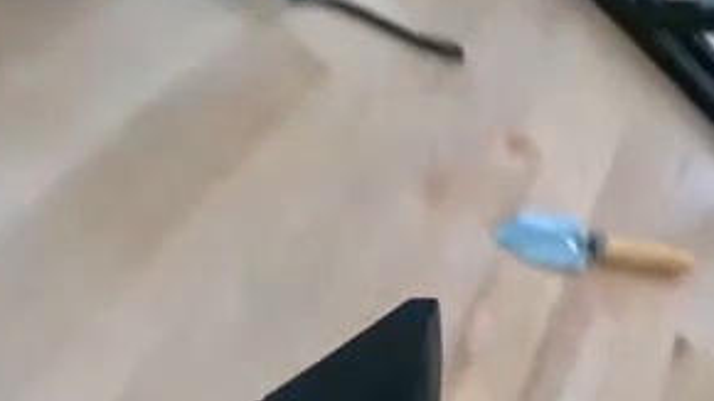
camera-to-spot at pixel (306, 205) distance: 40.6 centimetres
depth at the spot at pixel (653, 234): 54.0 centimetres
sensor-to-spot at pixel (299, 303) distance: 37.7 centimetres
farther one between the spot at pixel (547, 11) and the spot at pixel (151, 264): The spot at pixel (547, 11)
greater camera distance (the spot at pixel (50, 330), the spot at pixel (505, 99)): The spot at pixel (505, 99)
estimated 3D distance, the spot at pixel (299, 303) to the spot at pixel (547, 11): 34.4 centimetres
